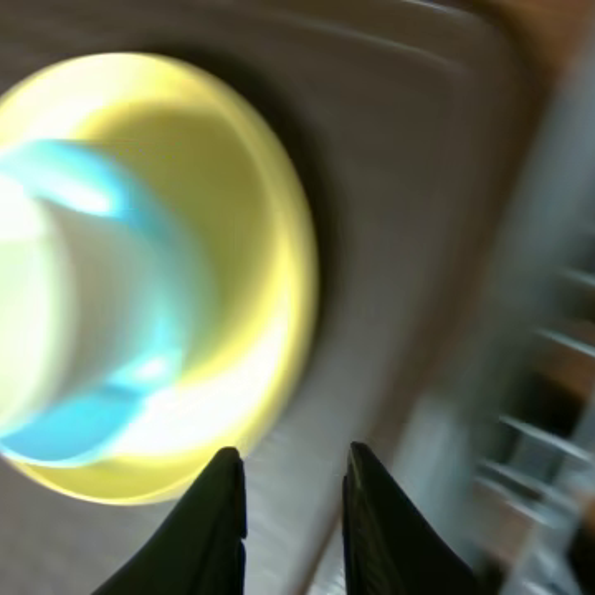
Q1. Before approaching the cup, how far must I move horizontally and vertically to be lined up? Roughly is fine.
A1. Left by 7cm, up by 1cm.

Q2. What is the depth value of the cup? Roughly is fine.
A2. 15cm.

